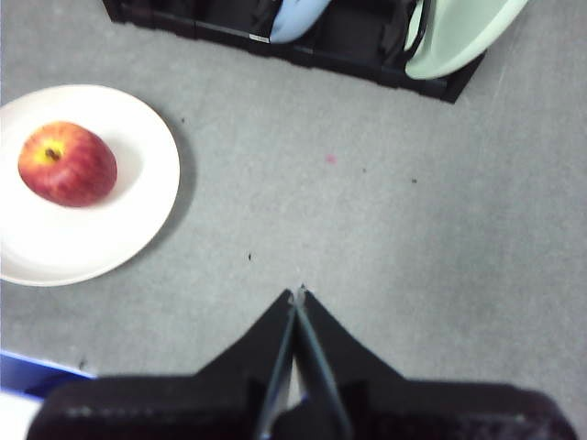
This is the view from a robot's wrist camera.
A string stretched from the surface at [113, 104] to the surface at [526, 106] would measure 17.6 inches.
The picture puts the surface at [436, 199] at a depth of 16.6 inches.
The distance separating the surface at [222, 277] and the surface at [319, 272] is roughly 3.5 inches.
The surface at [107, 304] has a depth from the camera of 14.2 inches.
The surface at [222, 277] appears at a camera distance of 14.9 inches.
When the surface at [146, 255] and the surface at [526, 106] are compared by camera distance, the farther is the surface at [526, 106].
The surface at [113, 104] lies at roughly 16.3 inches from the camera.
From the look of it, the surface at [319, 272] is 15.2 inches from the camera.
